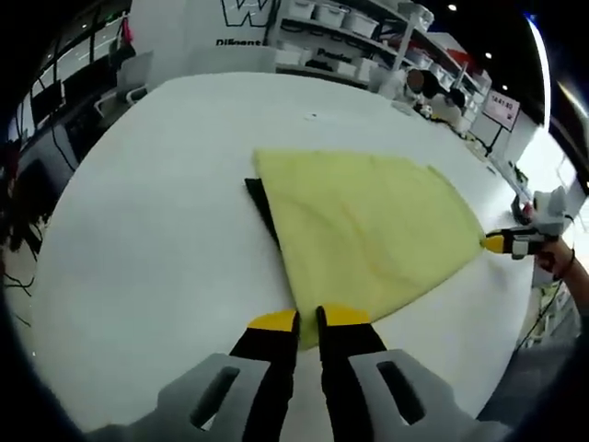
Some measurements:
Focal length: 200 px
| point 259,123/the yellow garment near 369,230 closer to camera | the yellow garment near 369,230 |
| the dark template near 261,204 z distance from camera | 18.1 cm |
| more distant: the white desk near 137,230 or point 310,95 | point 310,95 |
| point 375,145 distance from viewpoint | 33.9 cm |
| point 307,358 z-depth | 10.7 cm |
